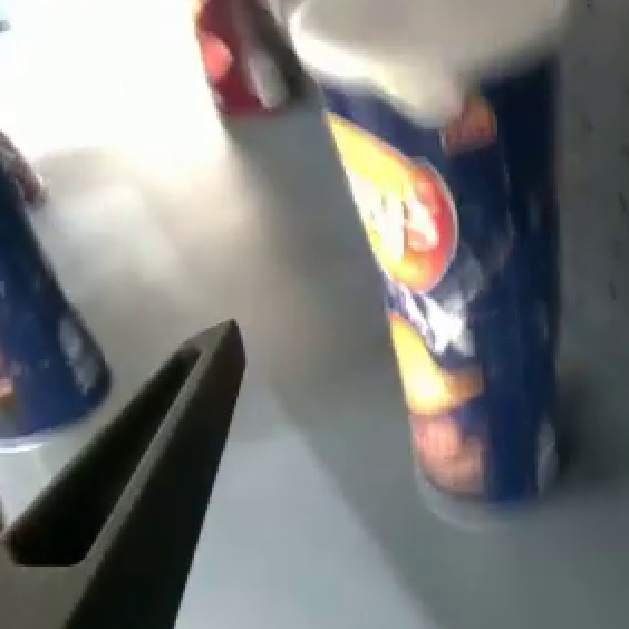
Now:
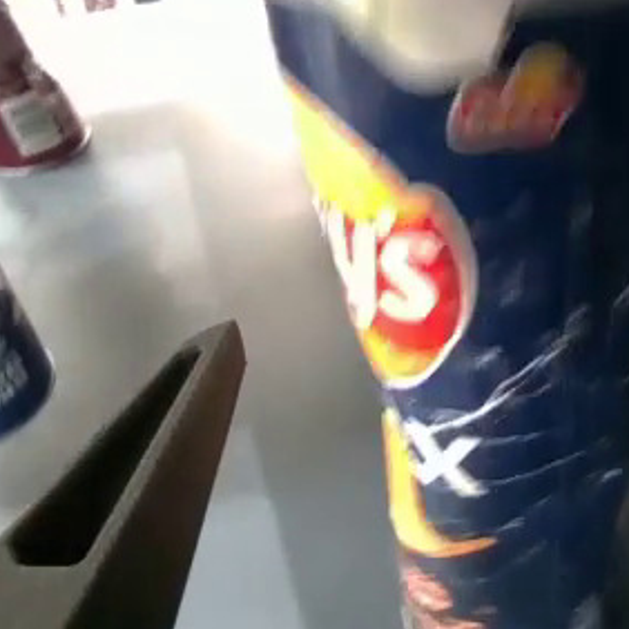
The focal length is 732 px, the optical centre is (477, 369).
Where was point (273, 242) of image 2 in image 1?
[238, 242]
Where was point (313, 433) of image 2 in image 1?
[315, 380]
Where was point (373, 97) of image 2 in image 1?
[402, 134]
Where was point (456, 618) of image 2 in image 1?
[463, 455]
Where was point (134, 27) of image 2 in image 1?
[44, 73]
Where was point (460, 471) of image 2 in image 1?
[459, 340]
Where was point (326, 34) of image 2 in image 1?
[371, 106]
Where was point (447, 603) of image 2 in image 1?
[456, 444]
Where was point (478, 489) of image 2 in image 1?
[470, 351]
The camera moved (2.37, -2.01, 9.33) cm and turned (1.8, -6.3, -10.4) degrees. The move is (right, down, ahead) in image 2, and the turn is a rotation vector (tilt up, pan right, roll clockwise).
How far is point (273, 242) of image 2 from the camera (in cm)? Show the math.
Same point in image 1: (238, 242)
Lens distortion: small
With the camera's turn undone = (238, 242) rotated by (-1.8, 6.3, 10.4) degrees = (349, 236)
Parallax in x = 349 - 273 = 76 px
Pixels from centre = 349 - 477 = -128 px
Depth = (focal length · move right - pixels from centre · move ahead) / parallax = (732 · 2.37 - (-128) · 9.33) / 76 = (1734.84 - (-1194.24)) / 76 = 2929.08 / 76 = 38.5 cm
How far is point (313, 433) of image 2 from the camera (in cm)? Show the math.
Same point in image 1: (315, 380)
Lens distortion: small
With the camera's turn undone = (315, 380) rotated by (-1.8, 6.3, 10.4) degrees = (396, 381)
Parallax in x = 396 - 313 = 83 px
Pixels from centre = 396 - 477 = -81 px
Depth = (focal length · move right - pixels from centre · move ahead) / parallax = (732 · 2.37 - (-81) · 9.33) / 83 = (1734.84 - (-755.73)) / 83 = 2490.57 / 83 = 30.0 cm
